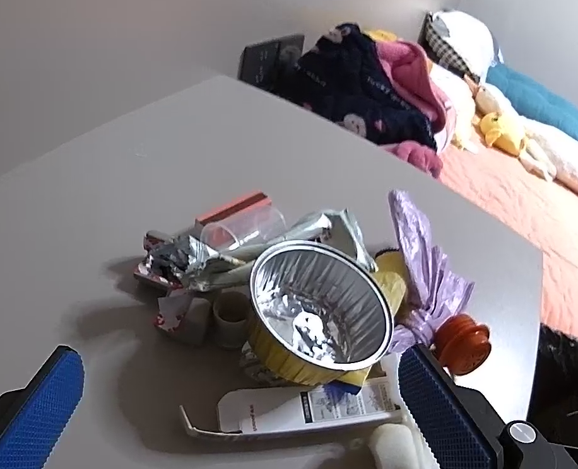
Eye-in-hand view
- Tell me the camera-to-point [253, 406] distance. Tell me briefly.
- Looks like 19.0 cm.
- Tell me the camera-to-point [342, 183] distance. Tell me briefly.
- Looks like 39.9 cm.
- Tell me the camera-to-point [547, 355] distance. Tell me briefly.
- Looks like 46.5 cm.
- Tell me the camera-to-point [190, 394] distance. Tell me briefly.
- Looks like 21.1 cm.
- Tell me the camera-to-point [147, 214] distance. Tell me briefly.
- Looks like 30.6 cm.
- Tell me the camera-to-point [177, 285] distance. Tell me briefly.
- Looks like 24.1 cm.
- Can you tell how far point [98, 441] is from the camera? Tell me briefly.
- That's 17.4 cm.
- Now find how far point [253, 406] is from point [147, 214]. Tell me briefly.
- It comes to 18.7 cm.
